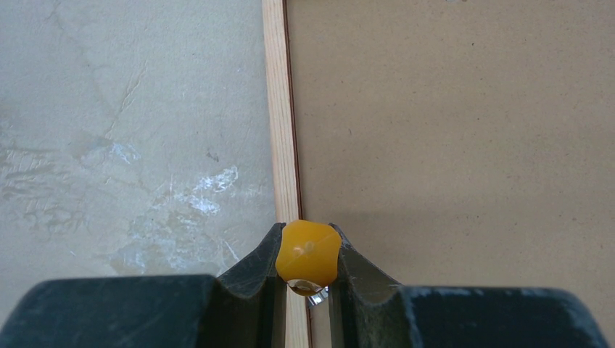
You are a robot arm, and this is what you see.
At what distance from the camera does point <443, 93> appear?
7.7 inches
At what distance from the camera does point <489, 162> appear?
7.4 inches
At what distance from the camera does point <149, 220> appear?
8.7 inches
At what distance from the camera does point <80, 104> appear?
9.0 inches
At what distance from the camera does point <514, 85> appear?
7.4 inches
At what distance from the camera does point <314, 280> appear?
3.9 inches
